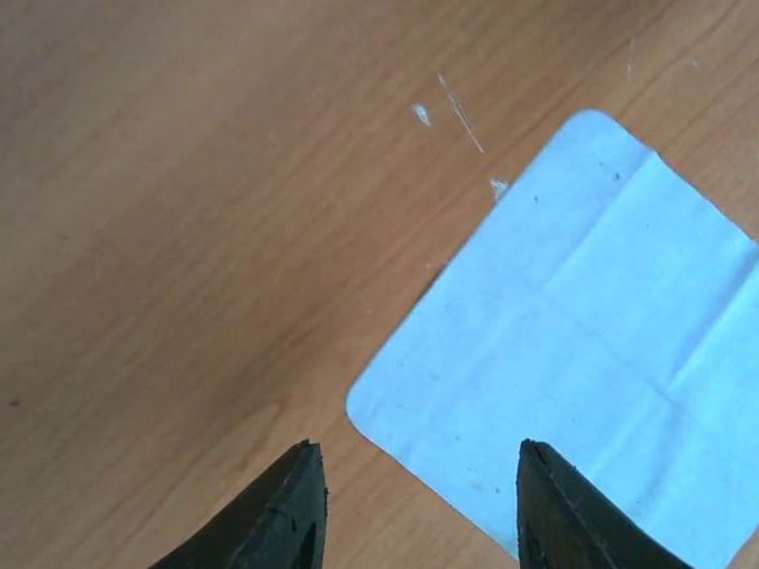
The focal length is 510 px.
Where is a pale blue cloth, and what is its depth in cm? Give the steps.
Pixel: (609, 322)
Edge pixels: (491, 535), (737, 229)
Size in the image = √((737 − 491)² + (535 − 229)²) = 393 px
Actual size ≈ 13.4 cm
Distance from the camera = focal length × actual size ÷ size in the image = 510 × 13.4 ÷ 393 = 17.4 cm
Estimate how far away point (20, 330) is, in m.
0.161
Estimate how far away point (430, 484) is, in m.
0.168
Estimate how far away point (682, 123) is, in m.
0.174
